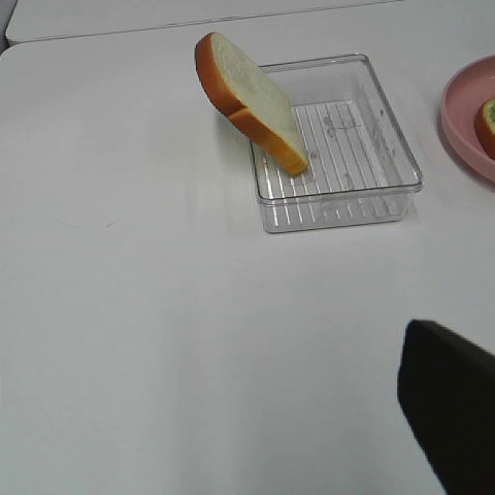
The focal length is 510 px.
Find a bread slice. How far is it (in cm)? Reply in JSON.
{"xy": [238, 88], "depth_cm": 43.3}
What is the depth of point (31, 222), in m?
0.485
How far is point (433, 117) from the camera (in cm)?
52.4
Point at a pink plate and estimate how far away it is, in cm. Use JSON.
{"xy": [486, 76], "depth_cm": 53.0}
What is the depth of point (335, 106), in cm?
54.8
